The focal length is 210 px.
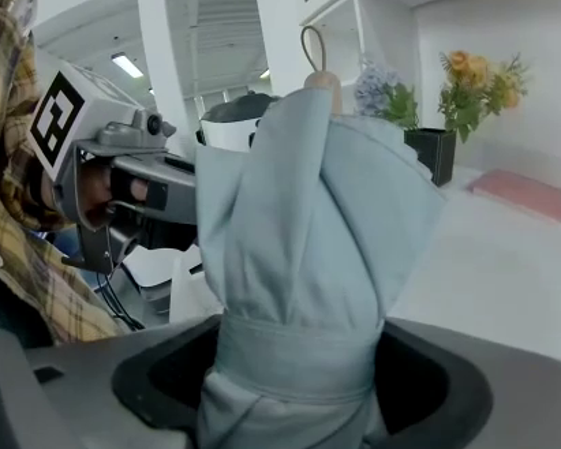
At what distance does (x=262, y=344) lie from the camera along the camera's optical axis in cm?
7.2

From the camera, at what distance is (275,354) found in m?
0.07

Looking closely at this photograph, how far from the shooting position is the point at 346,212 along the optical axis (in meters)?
0.07

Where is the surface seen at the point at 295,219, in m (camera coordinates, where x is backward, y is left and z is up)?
(-0.071, -0.005, 0.002)

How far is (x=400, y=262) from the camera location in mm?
74

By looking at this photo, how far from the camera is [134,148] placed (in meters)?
0.14

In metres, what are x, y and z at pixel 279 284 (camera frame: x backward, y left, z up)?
(-0.072, 0.001, -0.021)

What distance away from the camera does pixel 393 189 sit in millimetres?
70

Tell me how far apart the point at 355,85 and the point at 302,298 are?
378 millimetres

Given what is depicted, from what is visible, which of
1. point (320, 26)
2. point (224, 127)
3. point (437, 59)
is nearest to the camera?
point (437, 59)

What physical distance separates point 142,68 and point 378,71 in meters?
3.98

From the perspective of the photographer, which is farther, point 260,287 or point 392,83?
point 392,83

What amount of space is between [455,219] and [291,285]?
0.34 metres

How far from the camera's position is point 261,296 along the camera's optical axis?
0.07 m

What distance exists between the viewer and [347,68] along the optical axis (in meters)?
0.64

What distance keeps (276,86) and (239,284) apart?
1.72 metres

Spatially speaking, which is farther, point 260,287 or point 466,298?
point 466,298

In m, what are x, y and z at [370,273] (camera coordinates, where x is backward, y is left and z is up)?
(-0.074, -0.034, -0.019)

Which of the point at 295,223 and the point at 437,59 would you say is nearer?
the point at 295,223

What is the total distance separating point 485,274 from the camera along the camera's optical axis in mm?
167

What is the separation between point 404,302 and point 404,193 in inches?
6.30

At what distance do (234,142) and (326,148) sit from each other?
3.398 feet

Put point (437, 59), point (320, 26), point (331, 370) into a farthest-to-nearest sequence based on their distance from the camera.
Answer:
point (320, 26), point (437, 59), point (331, 370)
